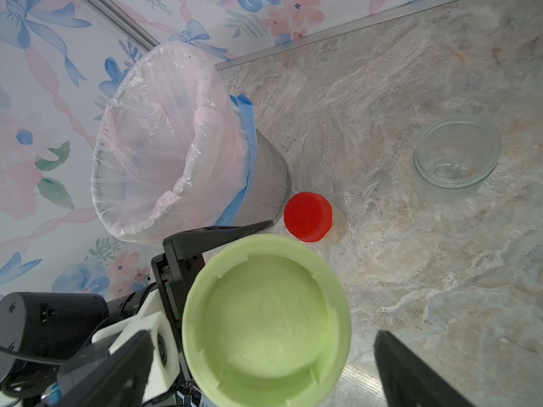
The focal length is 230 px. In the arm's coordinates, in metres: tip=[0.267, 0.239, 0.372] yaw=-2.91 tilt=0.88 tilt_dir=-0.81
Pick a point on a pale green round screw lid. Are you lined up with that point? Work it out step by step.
Pale green round screw lid: pixel (267, 325)
Spot straight below the gripper: (286, 335)
Error right in the image ~ -0.007 m
Error up in the image ~ 0.004 m
Image right, in the arm's axes = (cos(yaw), sin(yaw)) = (cos(-2.91), sin(-2.91)) = (-0.973, -0.230)
Image up, in the arm's axes = (-sin(yaw), cos(yaw)) = (0.230, -0.973)
Move = error right * image right + error up * image up = -0.007 * (-0.973, -0.230) + 0.004 * (0.230, -0.973) = (0.008, -0.002) m
Goal = tip + move = (0.267, 0.239) + (0.008, -0.002) = (0.275, 0.237) m
Length of the move = sqrt(0.008**2 + (-0.002)**2) = 0.008 m
Lined up (within 0.02 m)? 0.008 < 0.02, so yes
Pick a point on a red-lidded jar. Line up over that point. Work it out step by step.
Red-lidded jar: pixel (307, 216)
Spot straight below the gripper: (286, 335)
Error right in the image ~ -0.070 m (as if seen from straight overhead; perspective puts the point's pixel right of the landing spot)
Error up in the image ~ 0.106 m
Image right, in the arm's axes = (cos(yaw), sin(yaw)) = (cos(-2.91), sin(-2.91)) = (-0.973, -0.230)
Image up, in the arm's axes = (-sin(yaw), cos(yaw)) = (0.230, -0.973)
Move = error right * image right + error up * image up = -0.070 * (-0.973, -0.230) + 0.106 * (0.230, -0.973) = (0.092, -0.087) m
Goal = tip + move = (0.267, 0.239) + (0.092, -0.087) = (0.359, 0.152) m
Length of the move = sqrt(0.092**2 + (-0.087)**2) = 0.127 m
Lined up already (within 0.02 m)? 0.127 >= 0.02, so no
